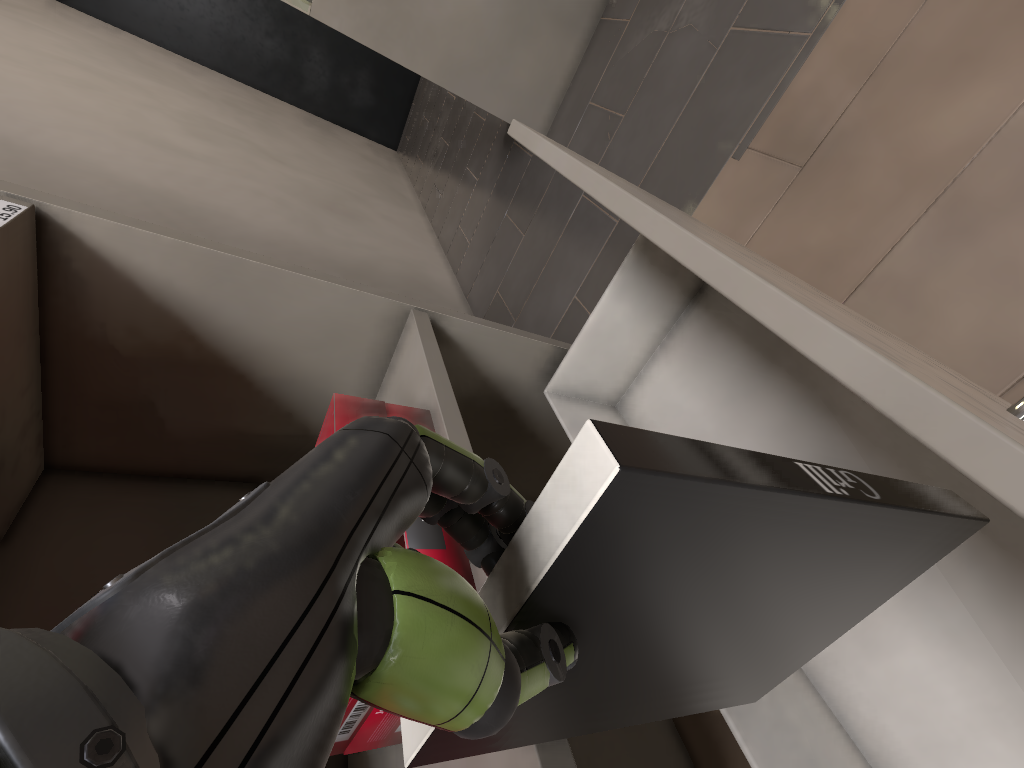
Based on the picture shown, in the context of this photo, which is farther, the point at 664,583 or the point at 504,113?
the point at 504,113

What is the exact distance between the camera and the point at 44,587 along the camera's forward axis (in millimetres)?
519

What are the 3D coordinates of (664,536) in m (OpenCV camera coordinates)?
(0.050, 0.050, 0.154)

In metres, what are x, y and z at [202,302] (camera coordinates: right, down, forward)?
(-0.362, -0.095, 0.548)

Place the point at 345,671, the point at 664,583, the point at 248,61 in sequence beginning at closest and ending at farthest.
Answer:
the point at 345,671
the point at 664,583
the point at 248,61

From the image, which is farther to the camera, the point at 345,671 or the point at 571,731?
the point at 571,731

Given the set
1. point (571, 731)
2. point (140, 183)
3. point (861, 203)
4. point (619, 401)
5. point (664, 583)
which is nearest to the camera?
point (664, 583)

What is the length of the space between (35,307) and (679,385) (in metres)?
0.798

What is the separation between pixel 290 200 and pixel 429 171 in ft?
3.340

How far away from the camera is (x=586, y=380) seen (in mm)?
772

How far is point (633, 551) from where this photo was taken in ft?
0.506

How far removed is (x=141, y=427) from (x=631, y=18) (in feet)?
4.583

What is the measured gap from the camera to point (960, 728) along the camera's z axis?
39.9cm

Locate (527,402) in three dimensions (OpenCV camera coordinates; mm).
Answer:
(27, 32, 810)

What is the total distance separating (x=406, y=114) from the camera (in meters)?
3.376

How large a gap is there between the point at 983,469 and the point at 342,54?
385.0 cm

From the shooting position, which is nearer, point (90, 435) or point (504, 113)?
point (90, 435)

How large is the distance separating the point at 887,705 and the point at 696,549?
47.0 cm

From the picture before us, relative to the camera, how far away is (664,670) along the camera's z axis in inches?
9.11

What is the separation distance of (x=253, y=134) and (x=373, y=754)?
2612mm

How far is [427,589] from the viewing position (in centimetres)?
9.4

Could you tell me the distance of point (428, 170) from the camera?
2.621 meters

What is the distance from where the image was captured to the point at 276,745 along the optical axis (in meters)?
0.061
